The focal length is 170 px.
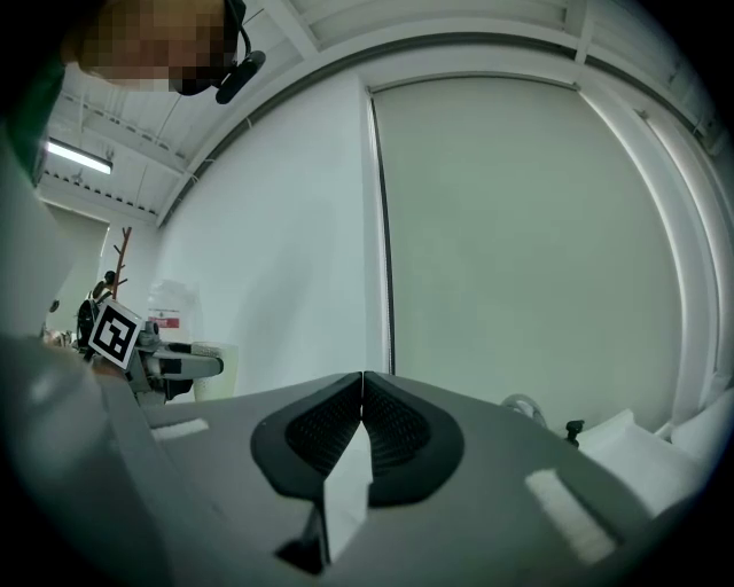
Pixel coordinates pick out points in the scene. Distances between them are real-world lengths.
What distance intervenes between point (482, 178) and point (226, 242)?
3.926 feet

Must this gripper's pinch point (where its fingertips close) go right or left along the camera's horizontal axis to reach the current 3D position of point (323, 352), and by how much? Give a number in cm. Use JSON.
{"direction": "left", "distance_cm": 10.5}

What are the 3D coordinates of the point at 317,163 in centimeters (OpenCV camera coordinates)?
(-18.9, -50.1, 59.1)

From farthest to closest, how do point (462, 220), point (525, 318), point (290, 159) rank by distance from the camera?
point (290, 159), point (462, 220), point (525, 318)

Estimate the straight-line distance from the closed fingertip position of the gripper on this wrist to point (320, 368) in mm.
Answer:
401

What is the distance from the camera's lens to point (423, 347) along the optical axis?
20.26 inches

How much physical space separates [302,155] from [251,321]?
28.96 inches

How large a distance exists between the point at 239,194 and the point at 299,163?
463 millimetres

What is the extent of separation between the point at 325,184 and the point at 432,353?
2.219 ft

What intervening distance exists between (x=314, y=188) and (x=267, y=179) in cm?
36.1

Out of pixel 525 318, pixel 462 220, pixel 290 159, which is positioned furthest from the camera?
pixel 290 159

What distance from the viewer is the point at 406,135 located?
2.177 feet

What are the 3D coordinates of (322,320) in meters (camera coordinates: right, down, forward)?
(-0.117, 0.088, 0.474)

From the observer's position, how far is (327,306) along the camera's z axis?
476 mm

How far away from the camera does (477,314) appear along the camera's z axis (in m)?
0.476

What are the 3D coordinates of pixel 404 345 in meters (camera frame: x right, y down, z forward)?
(0.127, 0.182, 0.534)

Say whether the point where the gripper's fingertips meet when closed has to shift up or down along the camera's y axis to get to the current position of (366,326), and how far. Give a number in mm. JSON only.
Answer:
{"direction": "down", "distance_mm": 42}

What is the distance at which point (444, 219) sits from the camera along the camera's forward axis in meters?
0.554

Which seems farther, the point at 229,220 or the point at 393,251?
the point at 229,220

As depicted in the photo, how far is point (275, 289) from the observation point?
553 mm

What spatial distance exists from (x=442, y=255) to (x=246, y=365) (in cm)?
82.3

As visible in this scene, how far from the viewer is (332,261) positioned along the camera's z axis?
0.494 meters

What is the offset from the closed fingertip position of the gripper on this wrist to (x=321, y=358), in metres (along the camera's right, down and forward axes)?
(-0.112, 0.140, 0.349)

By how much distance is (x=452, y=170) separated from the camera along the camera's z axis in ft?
1.856

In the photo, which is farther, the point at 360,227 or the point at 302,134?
the point at 302,134

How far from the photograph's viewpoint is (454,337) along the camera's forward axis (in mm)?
488
